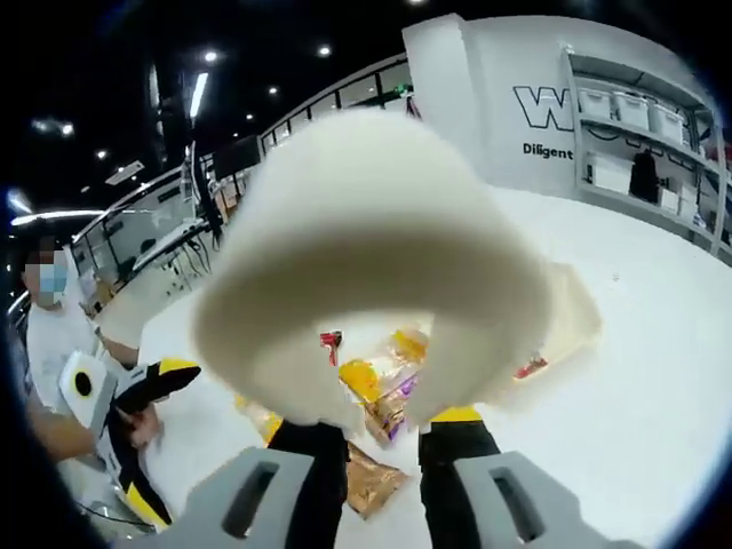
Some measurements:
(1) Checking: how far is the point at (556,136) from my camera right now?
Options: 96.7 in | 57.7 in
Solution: 57.7 in
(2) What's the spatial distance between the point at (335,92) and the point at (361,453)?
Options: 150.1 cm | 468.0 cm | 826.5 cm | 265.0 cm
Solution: 468.0 cm
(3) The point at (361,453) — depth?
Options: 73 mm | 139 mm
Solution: 139 mm
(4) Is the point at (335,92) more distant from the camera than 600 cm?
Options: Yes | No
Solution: No
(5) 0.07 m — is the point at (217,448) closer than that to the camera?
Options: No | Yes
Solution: No
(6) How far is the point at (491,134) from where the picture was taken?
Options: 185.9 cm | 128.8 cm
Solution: 185.9 cm
